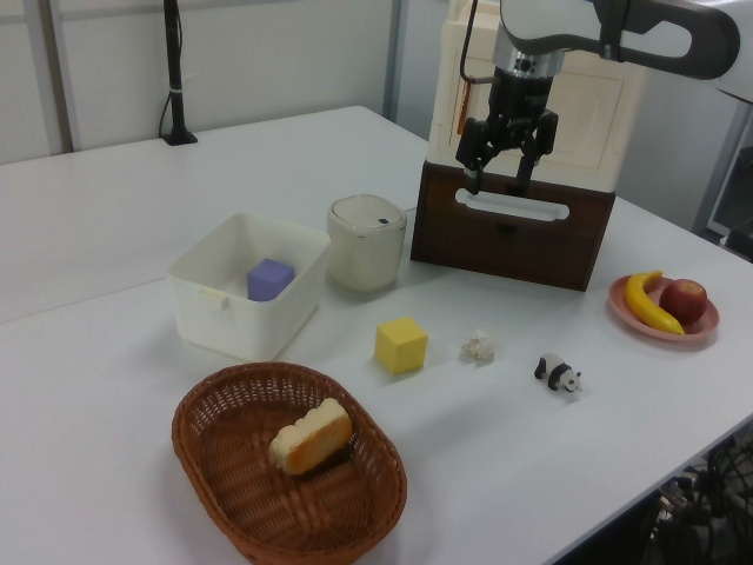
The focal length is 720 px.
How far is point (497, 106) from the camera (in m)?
0.917
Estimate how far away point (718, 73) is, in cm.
62.9
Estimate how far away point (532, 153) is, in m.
0.986
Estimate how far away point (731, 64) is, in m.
0.621
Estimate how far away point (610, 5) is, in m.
0.668
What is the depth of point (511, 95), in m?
0.898
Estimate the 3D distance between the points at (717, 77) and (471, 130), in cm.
34.0
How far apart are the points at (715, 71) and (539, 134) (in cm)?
37.8
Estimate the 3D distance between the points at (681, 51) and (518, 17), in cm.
17.3
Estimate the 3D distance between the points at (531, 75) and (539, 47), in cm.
14.6
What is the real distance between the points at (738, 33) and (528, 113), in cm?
32.0
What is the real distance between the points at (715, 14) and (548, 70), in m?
0.275
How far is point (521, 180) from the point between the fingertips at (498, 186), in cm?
4.3
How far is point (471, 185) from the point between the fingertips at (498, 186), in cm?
5.7
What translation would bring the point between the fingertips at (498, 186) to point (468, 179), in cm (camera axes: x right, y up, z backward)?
-4.6, 0.5, 3.7
